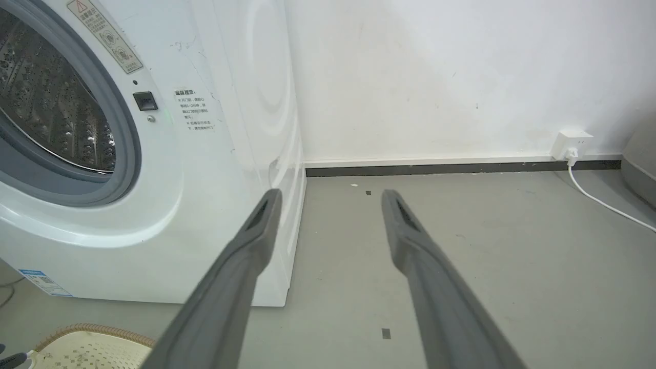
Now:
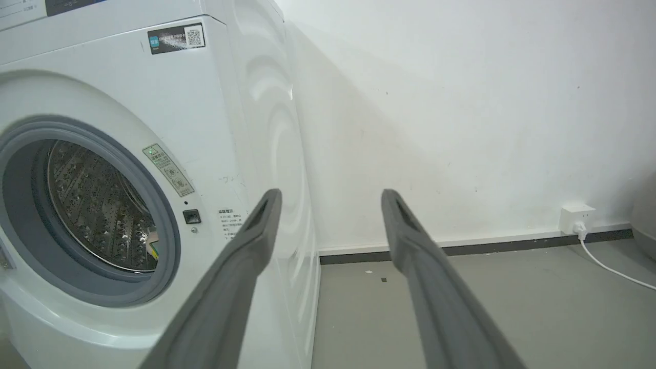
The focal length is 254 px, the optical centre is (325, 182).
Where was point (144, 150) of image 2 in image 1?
[69, 6]
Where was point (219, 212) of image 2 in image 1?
[176, 93]
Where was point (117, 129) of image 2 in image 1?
out of view
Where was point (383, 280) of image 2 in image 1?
[368, 193]
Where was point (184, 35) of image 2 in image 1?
out of view
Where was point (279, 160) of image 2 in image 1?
[256, 43]
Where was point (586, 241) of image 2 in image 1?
[574, 167]
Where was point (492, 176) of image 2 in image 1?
[497, 91]
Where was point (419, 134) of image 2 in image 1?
[427, 33]
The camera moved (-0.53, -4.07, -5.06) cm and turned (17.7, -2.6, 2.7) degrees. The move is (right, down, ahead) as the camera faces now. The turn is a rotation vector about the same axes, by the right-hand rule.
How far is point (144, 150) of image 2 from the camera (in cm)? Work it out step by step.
In image 1: (69, 6)
Lens distortion: too large to triangulate
Depth by eye: about 34.1 cm
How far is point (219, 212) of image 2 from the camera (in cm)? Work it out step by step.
In image 1: (176, 93)
Lens distortion: small
With the camera's turn undone = (176, 93) rotated by (-17.7, 2.6, -2.7) degrees = (196, 182)
Disparity in y = 182 - 212 = -30 px
Pixels from centre = 182 - 182 = 0 px
Depth = (focal length * move down - pixels from centre * move ahead) / disparity = (254 * (-4.07) - 0 * (-5.06)) / (-30) = (-1033.78 - 0) / (-30) = -1033.78 / (-30) = 34.5 cm
